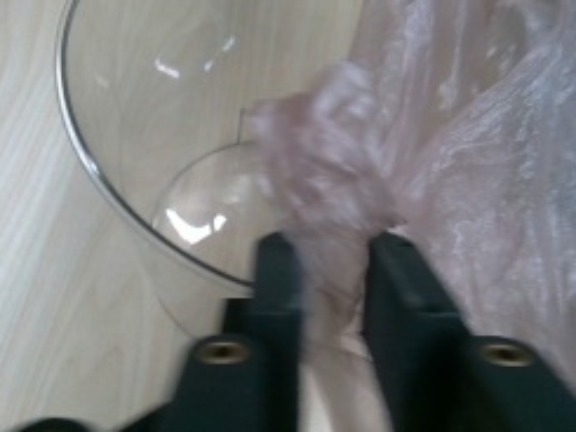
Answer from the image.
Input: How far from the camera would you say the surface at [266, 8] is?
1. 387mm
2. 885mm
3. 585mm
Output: 1
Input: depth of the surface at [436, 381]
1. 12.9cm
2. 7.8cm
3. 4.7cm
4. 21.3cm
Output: 2
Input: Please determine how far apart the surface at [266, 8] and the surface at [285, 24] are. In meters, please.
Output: 0.020m.
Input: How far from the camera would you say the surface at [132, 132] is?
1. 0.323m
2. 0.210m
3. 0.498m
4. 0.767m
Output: 1
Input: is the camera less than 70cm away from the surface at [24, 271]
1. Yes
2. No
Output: 1
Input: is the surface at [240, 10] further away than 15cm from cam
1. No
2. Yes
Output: 2
